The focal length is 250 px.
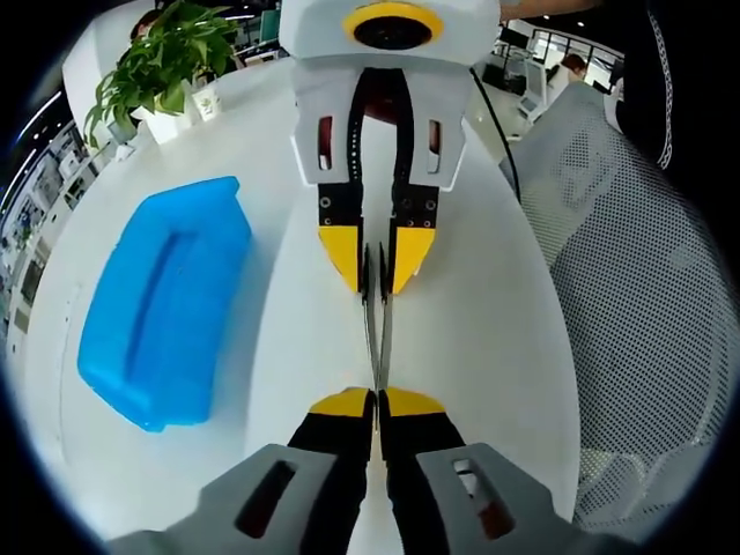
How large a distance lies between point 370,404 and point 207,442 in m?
0.111

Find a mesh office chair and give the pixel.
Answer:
(648, 301)

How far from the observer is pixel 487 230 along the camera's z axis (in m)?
0.185

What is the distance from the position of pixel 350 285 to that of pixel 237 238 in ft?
0.307

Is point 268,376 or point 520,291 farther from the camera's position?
point 520,291

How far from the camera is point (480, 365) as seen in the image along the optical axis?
0.130 m

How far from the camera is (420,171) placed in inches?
4.20

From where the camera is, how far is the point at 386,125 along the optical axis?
282 mm

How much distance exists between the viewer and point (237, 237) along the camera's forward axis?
15.7cm

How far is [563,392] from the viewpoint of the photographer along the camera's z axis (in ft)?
0.379

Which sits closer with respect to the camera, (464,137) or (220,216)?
(464,137)

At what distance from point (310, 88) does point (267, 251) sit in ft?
0.397

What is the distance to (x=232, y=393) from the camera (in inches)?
4.64

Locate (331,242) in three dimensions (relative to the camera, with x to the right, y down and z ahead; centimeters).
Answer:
(-2.2, -1.9, 12.5)

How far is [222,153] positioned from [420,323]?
33.8 centimetres

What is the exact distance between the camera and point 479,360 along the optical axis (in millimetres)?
132

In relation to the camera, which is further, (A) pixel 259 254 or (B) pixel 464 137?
(A) pixel 259 254

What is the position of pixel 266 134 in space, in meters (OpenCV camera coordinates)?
(-0.154, -0.206, 0.280)
